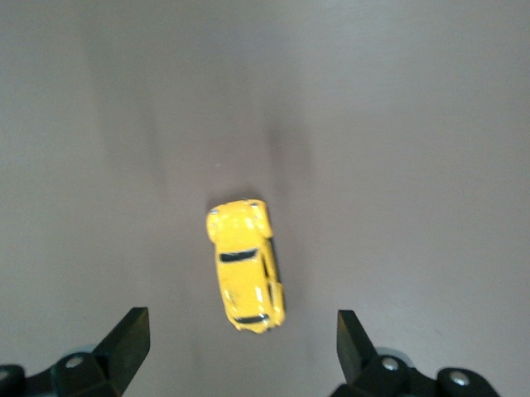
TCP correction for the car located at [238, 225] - 0.9 cm left, 3.3 cm up
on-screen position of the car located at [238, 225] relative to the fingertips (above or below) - above
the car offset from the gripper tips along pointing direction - 7.3 cm
